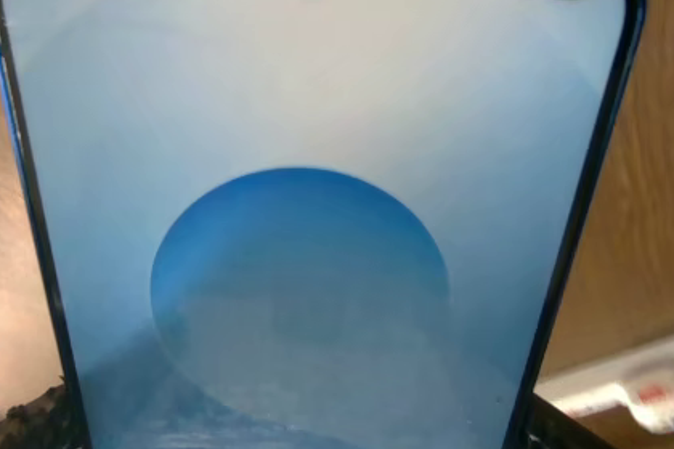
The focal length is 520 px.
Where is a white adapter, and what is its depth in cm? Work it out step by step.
Pixel: (647, 377)
Opposite edges: (637, 349), (665, 432)
Span in pixels = sqrt((665 - 637)^2 + (432 - 349)^2) = 88 px
True span: about 7.3 cm
Distance = focal length * true span / span in pixels = 520 * 7.3 / 88 = 43.1 cm
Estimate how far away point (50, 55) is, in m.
0.063
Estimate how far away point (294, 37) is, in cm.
6.1
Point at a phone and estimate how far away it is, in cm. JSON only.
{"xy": [312, 114], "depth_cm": 6.5}
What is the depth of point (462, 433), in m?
0.087
